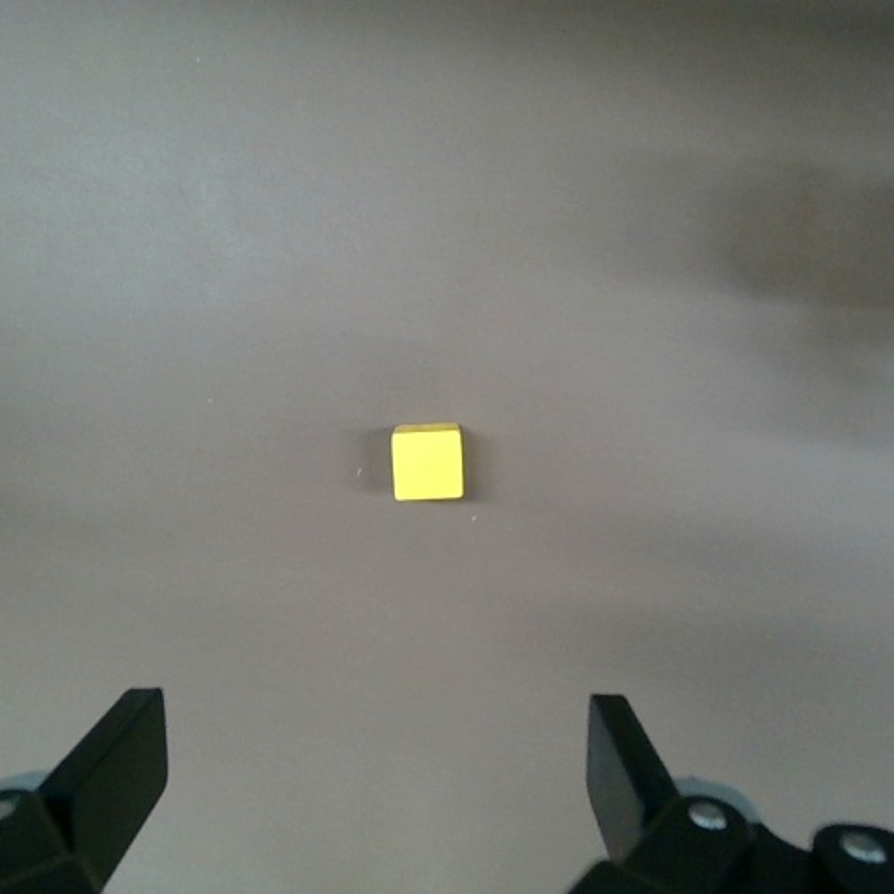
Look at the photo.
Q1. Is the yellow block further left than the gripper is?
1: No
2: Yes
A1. 1

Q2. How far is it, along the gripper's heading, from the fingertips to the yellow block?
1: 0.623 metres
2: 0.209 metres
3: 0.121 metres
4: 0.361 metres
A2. 4

